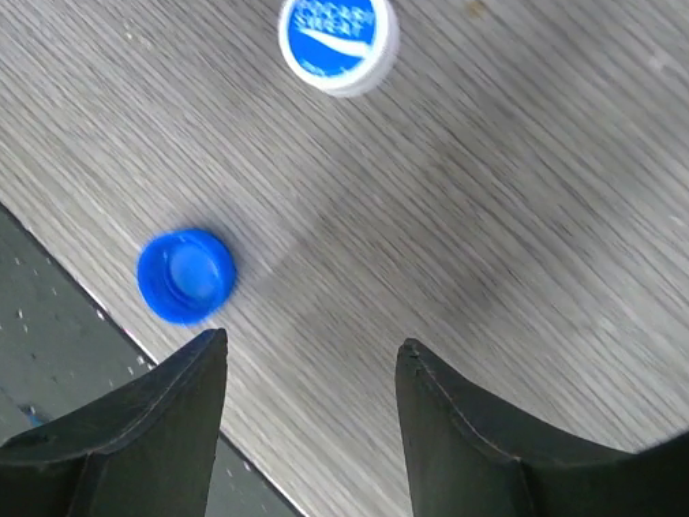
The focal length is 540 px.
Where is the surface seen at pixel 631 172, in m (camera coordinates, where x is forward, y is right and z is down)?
(0.144, 0.075, -0.022)

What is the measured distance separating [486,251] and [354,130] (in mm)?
52

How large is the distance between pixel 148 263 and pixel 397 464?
105 millimetres

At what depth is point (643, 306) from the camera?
0.489 feet

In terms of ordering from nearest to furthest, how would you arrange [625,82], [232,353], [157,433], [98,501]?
[98,501], [157,433], [625,82], [232,353]

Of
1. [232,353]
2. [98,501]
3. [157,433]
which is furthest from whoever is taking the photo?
[232,353]

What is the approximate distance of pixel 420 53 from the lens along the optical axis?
0.494ft

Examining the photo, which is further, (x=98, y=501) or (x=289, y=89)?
(x=289, y=89)

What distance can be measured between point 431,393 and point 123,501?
5.8cm

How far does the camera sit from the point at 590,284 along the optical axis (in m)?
0.151

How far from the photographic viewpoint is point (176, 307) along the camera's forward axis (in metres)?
0.174

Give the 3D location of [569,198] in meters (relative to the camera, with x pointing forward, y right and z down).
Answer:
(0.149, 0.061, -0.016)

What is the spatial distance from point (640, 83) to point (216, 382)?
0.433 ft

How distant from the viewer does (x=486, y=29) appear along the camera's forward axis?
14.6 centimetres

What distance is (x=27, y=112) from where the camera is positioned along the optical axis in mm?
183

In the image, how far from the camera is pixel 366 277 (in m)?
0.166

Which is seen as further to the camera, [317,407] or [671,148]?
[317,407]

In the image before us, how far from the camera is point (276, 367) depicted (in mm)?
179

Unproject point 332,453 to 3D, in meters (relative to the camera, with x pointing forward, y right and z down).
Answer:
(0.180, -0.004, 0.067)

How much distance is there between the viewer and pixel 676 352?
0.490ft

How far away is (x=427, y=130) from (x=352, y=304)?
0.057 metres

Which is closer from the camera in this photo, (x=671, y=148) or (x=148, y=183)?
(x=671, y=148)

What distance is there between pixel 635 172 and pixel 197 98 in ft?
0.419
